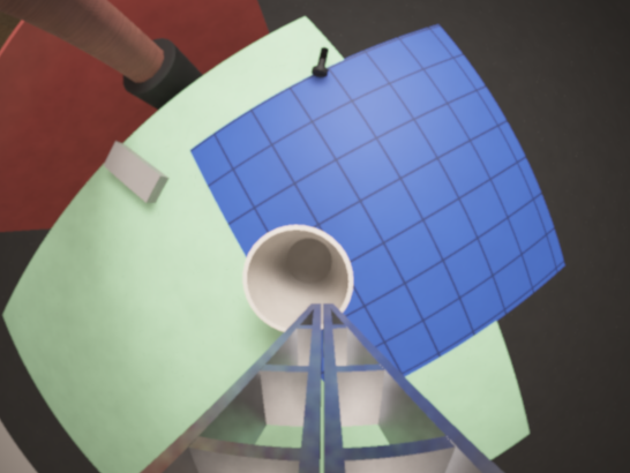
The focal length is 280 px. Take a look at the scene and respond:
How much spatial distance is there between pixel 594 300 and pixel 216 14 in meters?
1.765

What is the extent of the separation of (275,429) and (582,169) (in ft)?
4.787

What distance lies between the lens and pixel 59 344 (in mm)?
338

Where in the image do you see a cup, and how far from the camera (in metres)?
(295,275), 0.297 metres

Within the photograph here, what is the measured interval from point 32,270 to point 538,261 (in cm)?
81.8

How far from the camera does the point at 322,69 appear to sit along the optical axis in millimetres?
270

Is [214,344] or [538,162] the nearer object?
[214,344]

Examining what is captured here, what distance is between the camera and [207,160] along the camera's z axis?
0.988ft

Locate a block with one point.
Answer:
[136,172]

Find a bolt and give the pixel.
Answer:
[321,68]

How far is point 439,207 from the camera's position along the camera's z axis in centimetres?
28.8

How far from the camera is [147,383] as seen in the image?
32.5 cm

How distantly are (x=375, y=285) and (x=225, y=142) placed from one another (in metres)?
0.232

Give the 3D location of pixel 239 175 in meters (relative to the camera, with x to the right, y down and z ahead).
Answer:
(-0.084, -0.068, 0.300)

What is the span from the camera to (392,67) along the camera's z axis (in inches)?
11.12

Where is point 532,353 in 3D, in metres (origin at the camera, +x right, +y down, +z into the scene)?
(0.939, 0.492, 0.882)

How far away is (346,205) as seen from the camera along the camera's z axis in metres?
0.294

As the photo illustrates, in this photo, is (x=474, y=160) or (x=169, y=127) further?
(x=169, y=127)

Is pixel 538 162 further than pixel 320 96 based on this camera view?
Yes

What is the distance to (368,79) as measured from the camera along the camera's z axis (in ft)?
0.936
